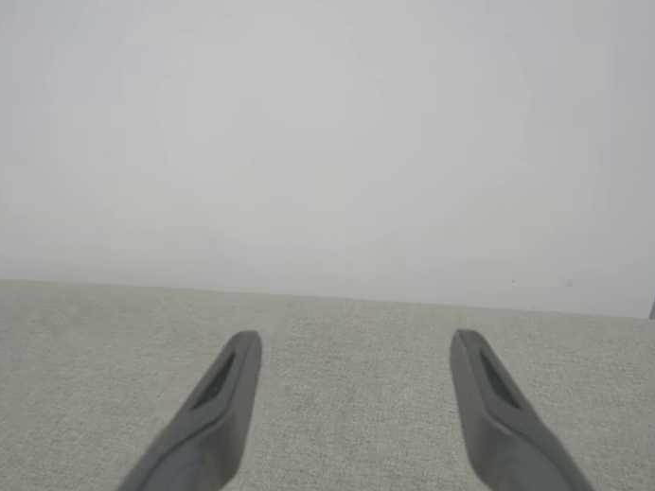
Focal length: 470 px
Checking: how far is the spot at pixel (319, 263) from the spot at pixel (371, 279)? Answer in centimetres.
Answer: about 7.2 centimetres
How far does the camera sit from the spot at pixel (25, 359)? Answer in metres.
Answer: about 0.380 metres
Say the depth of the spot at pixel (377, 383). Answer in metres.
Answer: about 0.323 metres
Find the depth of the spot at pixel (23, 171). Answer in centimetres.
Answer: about 63.8 centimetres
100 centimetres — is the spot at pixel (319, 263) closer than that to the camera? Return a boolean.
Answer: true
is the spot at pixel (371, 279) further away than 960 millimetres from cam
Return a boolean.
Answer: false
